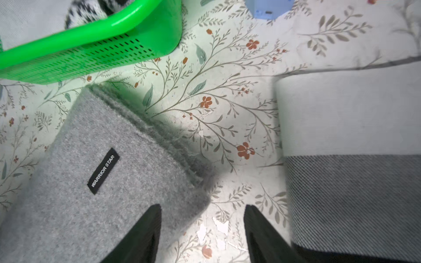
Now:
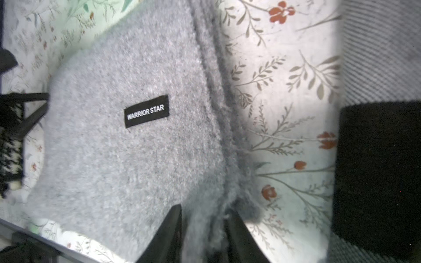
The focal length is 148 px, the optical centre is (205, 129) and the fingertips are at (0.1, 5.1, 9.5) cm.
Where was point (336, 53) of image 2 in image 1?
[284, 190]
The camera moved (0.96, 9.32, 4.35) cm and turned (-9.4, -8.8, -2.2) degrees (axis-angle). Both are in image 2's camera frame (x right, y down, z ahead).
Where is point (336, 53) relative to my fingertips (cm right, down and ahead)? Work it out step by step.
Match in image 1: (284, 190)
Lens distortion: small, but non-square pixels can throw off triangulation
Depth by eye ≈ 11.1 cm
Right of the camera ≈ 9.9 cm
Down from the camera ≈ -5.3 cm
From the fingertips = (right, down, depth) − fingertips = (9.9, -5.3, 11.1) − (0.1, 5.1, 9.5) = (9.8, -10.4, 1.6) cm
Between the fingers? no
